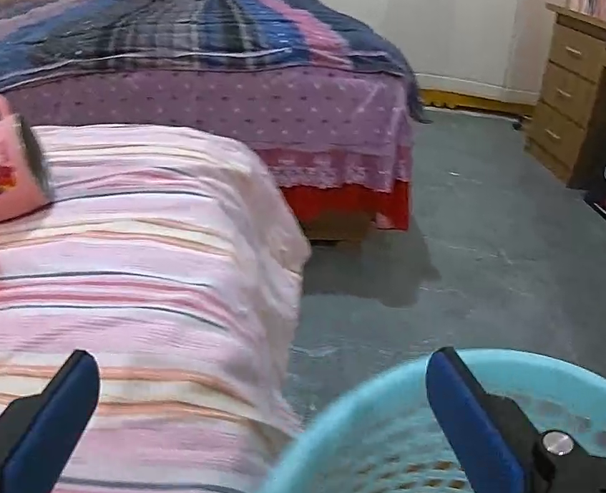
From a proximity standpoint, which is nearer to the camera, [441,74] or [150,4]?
[150,4]

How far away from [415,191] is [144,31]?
0.995 m

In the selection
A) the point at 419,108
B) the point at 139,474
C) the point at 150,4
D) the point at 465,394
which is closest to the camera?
the point at 465,394

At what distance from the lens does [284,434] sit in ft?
0.804

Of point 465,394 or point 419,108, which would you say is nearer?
point 465,394

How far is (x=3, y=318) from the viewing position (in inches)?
8.23

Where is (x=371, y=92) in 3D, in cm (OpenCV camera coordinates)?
(14.1, -30.4, 83.3)

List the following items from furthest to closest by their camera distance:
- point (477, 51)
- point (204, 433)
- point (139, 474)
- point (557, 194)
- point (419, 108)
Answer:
point (477, 51) → point (557, 194) → point (419, 108) → point (204, 433) → point (139, 474)

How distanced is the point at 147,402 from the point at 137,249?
11.5cm

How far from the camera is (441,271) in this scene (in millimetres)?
1114

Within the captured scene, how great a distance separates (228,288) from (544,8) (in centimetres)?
267.1

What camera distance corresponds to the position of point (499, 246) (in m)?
1.243

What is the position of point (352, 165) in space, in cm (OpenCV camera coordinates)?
(10.6, -16.9, 91.9)

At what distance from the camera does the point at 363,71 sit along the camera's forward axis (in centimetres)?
82.8

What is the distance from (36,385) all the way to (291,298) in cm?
31.9

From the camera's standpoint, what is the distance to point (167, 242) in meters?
0.285

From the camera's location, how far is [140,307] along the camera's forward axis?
23.1 cm

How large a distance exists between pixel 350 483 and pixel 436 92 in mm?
2392

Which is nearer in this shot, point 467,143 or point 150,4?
point 150,4

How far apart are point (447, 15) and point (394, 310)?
1820 mm

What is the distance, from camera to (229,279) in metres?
0.283

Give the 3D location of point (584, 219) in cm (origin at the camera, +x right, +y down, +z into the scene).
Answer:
(108.8, -8.9, 144.8)

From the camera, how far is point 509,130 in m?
2.159
